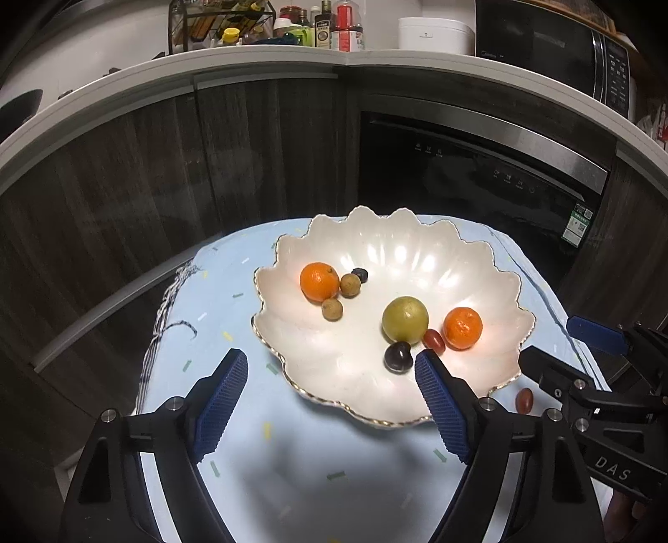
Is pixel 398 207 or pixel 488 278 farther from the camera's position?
pixel 398 207

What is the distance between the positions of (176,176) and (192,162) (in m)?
0.04

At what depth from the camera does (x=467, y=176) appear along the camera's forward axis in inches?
17.84

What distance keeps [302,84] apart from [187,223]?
389 millimetres

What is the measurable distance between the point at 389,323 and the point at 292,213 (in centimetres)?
47.5

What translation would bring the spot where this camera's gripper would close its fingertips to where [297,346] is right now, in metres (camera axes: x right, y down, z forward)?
(-0.031, 0.021, 0.102)

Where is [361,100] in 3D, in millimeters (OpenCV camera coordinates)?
(77, -463, 520)

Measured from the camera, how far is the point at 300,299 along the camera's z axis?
0.28m

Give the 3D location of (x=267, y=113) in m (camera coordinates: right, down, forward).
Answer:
(-0.129, -0.355, 0.432)

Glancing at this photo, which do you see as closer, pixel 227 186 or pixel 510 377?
pixel 510 377

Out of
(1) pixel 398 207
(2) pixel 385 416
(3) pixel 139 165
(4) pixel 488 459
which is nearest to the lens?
(4) pixel 488 459

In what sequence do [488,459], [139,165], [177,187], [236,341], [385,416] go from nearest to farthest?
[488,459] → [385,416] → [236,341] → [139,165] → [177,187]

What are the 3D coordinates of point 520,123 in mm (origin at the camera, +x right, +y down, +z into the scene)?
(350, -299, 303)

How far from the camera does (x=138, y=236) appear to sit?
373 mm

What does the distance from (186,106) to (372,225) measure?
38.1 cm

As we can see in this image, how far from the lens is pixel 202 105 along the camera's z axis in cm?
33.1

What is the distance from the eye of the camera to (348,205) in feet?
2.46

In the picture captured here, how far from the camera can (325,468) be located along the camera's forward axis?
17.2 cm

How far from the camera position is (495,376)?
0.18m

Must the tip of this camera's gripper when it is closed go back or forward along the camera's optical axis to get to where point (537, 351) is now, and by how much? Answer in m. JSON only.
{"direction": "back", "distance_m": 0.026}

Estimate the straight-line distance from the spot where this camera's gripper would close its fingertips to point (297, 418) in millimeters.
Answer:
114

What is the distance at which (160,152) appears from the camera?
1.076 feet

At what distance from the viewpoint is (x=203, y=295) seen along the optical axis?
30.8cm

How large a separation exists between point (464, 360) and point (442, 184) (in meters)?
0.43

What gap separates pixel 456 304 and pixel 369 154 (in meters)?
0.48

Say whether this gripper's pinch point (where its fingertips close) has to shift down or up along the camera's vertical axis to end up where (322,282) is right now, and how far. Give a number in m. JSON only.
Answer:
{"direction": "up", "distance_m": 0.039}

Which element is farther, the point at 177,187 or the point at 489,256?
the point at 177,187
